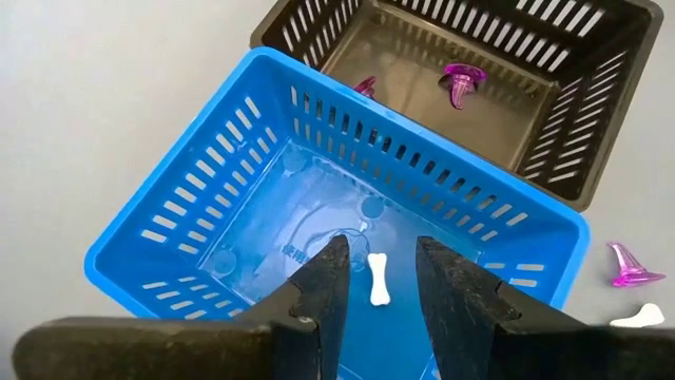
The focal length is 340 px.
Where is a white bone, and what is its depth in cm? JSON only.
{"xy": [377, 280], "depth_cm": 16.8}
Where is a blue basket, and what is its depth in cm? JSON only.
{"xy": [211, 201], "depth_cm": 16.0}
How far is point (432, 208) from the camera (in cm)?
16.9
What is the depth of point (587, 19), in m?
0.165
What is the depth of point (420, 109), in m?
0.197
